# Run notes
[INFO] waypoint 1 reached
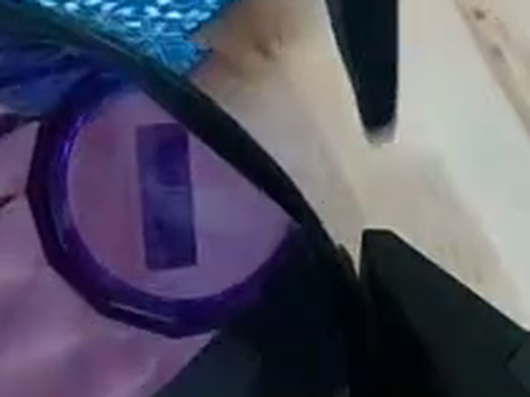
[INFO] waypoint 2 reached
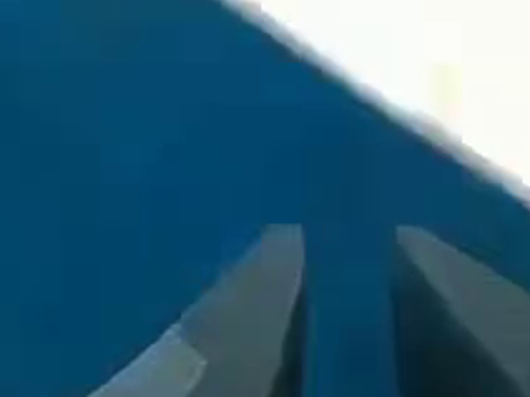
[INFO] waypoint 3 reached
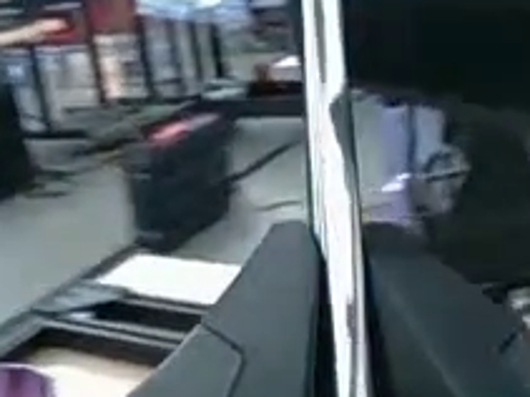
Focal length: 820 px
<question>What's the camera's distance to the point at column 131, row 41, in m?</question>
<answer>4.605 meters</answer>
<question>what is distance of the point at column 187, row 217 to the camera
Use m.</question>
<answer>3.291 meters</answer>
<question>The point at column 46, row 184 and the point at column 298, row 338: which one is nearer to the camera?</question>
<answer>the point at column 298, row 338</answer>
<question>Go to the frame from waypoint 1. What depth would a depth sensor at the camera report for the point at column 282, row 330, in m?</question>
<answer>0.075 meters</answer>
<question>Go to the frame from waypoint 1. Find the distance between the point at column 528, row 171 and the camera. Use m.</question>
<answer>0.349 meters</answer>
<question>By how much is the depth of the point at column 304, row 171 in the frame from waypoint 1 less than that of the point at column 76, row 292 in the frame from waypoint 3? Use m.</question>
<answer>0.431 meters</answer>
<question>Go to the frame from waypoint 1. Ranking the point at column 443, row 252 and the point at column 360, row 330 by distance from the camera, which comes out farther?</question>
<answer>the point at column 443, row 252</answer>
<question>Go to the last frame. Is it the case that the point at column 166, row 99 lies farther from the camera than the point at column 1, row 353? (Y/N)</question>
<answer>Y</answer>
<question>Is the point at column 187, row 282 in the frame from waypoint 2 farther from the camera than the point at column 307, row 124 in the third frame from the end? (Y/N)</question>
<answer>N</answer>
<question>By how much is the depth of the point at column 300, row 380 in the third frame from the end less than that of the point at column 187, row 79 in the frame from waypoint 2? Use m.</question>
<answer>0.105 meters</answer>
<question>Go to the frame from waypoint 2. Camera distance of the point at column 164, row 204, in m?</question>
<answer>0.163 meters</answer>
